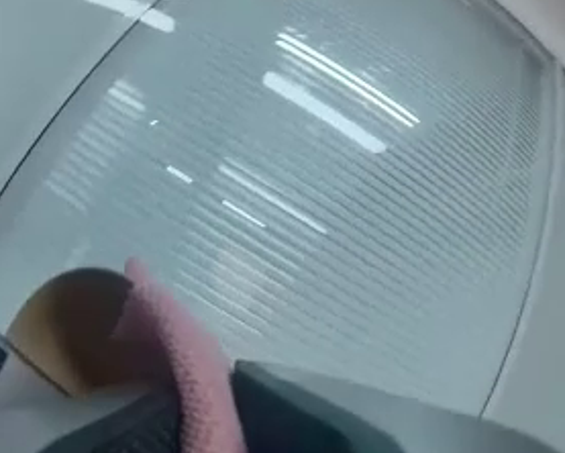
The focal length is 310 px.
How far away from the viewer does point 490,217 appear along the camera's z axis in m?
0.656

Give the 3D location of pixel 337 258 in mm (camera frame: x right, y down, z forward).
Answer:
(98, 56, 552)

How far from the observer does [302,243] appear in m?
0.539

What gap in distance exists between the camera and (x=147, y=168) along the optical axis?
483 mm

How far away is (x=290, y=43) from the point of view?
0.588 meters

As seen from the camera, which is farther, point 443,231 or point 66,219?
point 443,231

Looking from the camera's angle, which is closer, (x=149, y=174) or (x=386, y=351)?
(x=149, y=174)

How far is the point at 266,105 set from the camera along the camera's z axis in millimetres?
554

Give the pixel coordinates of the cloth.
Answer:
(192, 443)

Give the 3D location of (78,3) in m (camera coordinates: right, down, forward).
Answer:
(-0.417, -0.486, 0.474)

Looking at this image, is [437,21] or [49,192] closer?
[49,192]

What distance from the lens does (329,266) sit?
0.546m

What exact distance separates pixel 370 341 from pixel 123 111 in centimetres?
61.3

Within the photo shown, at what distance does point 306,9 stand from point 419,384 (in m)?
0.818

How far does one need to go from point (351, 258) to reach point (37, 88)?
67.3 centimetres

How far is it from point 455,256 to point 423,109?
321 millimetres

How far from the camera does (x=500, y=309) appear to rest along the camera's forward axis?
2.061 feet

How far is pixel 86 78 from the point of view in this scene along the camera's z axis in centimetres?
46.6
